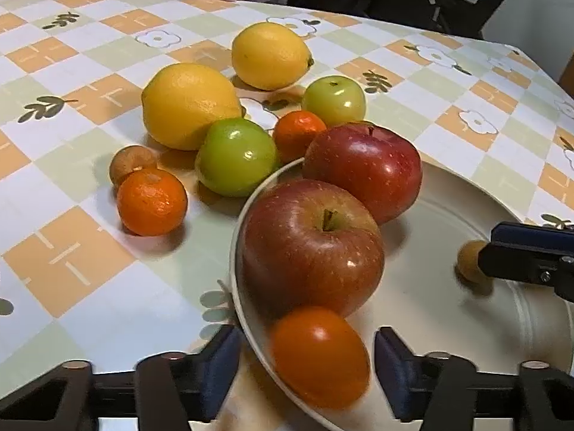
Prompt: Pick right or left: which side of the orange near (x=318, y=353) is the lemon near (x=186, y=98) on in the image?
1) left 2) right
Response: 1)

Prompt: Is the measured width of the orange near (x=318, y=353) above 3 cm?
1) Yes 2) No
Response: 1)

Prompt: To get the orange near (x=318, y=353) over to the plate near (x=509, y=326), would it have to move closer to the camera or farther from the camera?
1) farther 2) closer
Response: 1)

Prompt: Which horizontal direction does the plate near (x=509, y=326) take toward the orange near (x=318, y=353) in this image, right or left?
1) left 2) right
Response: 1)

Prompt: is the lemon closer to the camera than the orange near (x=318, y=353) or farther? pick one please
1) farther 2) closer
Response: 1)

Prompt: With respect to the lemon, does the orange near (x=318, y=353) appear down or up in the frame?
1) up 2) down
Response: 2)

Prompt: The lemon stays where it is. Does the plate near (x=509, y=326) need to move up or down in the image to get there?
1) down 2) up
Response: 2)

